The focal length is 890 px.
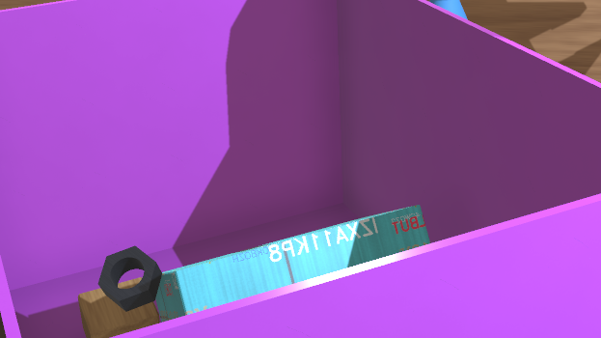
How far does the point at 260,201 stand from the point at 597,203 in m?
0.441

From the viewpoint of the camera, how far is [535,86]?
49.1 cm

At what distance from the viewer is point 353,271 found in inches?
12.13

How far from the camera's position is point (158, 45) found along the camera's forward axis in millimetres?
665

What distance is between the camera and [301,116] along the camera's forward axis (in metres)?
0.740

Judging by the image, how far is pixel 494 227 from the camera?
329 mm

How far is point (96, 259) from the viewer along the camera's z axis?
2.351ft

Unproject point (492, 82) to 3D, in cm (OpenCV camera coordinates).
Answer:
(11.5, -5.2, 53.0)

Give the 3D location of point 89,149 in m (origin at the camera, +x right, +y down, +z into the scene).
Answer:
(-0.159, -0.015, 0.676)

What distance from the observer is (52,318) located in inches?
26.06

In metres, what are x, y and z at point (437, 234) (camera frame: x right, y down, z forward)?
(0.098, 0.047, 0.640)

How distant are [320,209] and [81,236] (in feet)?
0.678

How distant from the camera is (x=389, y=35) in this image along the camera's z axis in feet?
2.097

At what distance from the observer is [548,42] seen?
1.004 metres

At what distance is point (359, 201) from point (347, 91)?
9.6 cm
